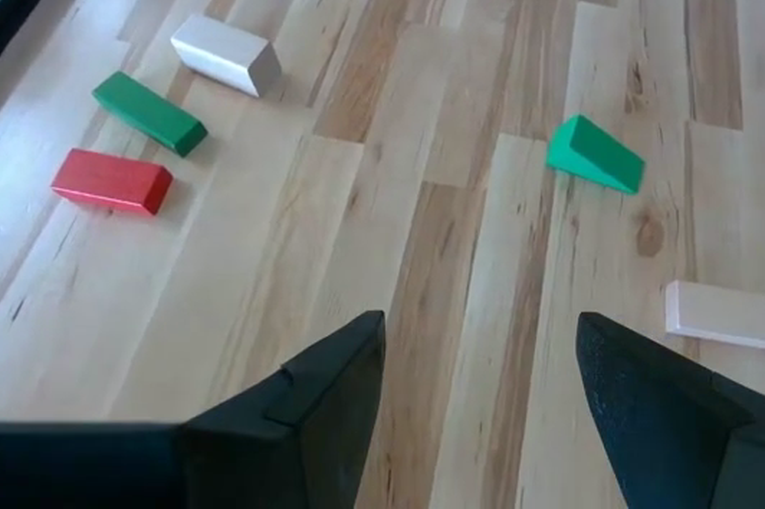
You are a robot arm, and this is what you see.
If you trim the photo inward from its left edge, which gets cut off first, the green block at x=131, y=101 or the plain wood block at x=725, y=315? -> the green block
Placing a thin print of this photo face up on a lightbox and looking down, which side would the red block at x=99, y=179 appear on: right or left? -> left
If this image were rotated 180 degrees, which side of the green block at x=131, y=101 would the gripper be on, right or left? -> left
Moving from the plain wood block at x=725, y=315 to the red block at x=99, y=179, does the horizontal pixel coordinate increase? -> no
